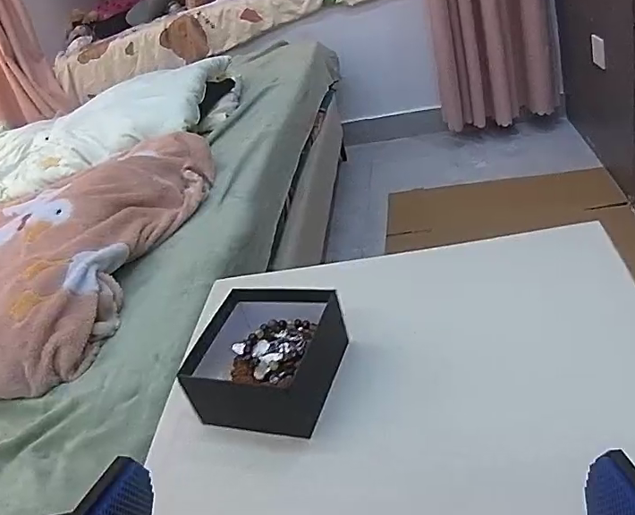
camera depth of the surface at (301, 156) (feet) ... 4.3
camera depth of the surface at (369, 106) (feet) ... 6.7
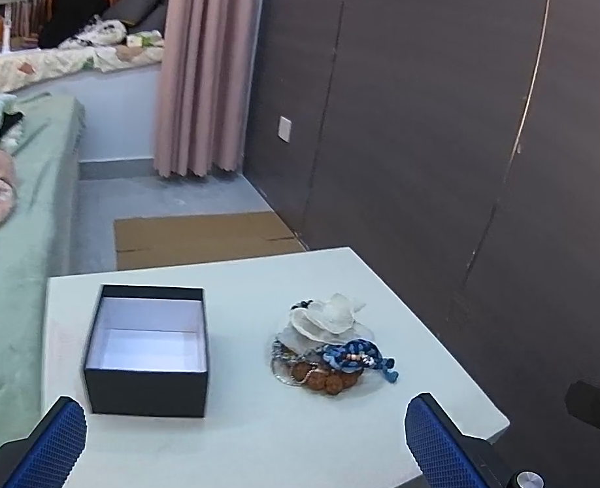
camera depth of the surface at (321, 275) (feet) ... 1.8
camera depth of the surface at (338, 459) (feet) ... 1.0
